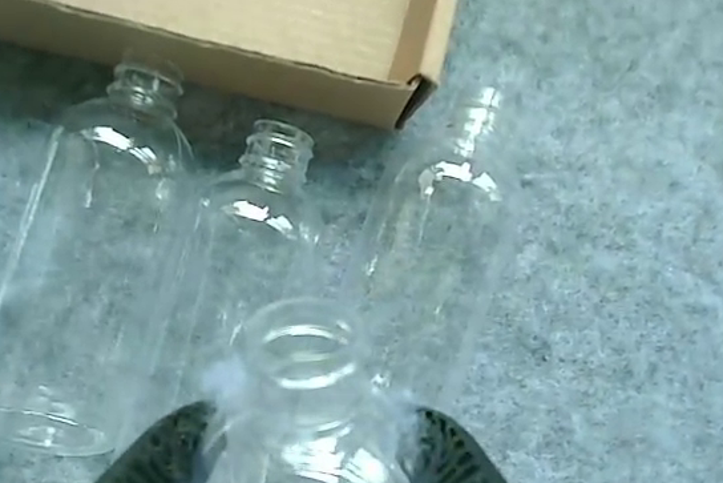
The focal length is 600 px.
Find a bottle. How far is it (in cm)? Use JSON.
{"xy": [63, 369], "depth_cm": 18.7}
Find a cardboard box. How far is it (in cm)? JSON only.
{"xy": [348, 51], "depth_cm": 19.3}
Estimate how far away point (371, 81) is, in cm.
15.8
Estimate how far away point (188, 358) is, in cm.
18.9
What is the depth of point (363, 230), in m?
0.193
